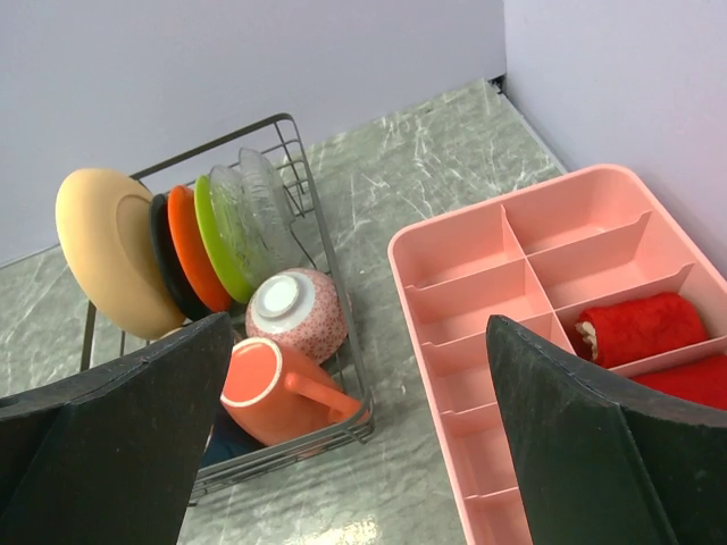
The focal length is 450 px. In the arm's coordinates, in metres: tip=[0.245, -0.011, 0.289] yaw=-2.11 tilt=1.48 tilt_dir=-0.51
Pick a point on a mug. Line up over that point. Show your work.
Mug: pixel (278, 392)
Going straight down, the gripper lands at: (446, 455)
Gap right in the image ≈ -0.115 m
Gap up in the image ≈ 0.043 m
Image right, in the arm's axes = (cos(yaw), sin(yaw)) = (cos(-2.11), sin(-2.11)) = (-0.513, -0.858)
Image up, in the arm's axes = (-sin(yaw), cos(yaw)) = (0.858, -0.513)
Move = gap right × image right + gap up × image up = -0.115 × (-0.513, -0.858) + 0.043 × (0.858, -0.513) = (0.096, 0.077) m
Target = tip + move = (0.245, -0.011) + (0.096, 0.077) = (0.341, 0.066) m
Length of the move = √(0.096² + 0.077²) = 0.123 m
Already lined up (within 0.02 m)? 0.123 ≥ 0.02, so no
